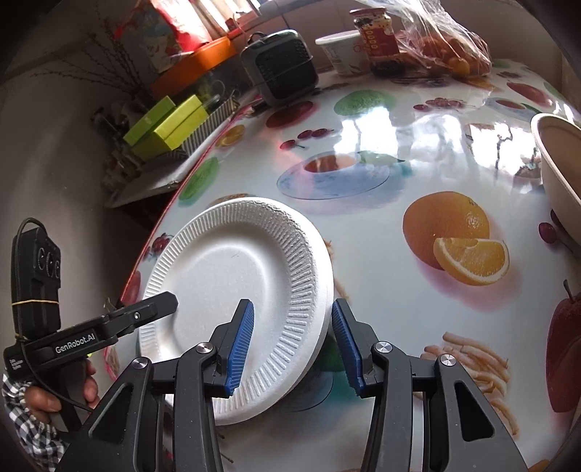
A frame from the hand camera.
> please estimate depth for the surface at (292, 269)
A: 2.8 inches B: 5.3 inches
B: 5.3 inches
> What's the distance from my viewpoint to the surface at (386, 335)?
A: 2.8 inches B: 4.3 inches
B: 4.3 inches
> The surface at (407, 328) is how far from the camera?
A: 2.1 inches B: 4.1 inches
B: 4.1 inches
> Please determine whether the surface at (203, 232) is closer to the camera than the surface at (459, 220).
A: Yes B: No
B: No
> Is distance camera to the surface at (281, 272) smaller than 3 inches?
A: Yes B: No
B: No
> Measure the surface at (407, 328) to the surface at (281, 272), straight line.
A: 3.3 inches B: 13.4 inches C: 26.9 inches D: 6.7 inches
A: 3.3 inches
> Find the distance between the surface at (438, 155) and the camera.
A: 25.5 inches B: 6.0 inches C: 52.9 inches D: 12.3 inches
B: 6.0 inches
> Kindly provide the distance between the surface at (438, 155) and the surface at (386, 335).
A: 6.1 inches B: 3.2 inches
A: 6.1 inches
